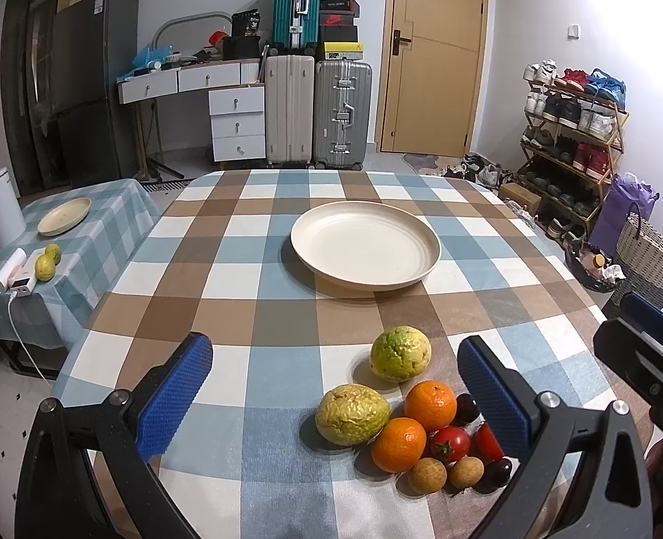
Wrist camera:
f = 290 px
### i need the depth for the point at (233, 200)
51 cm

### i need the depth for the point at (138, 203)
82 cm

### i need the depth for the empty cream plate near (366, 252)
39 cm

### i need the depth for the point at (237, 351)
26 cm

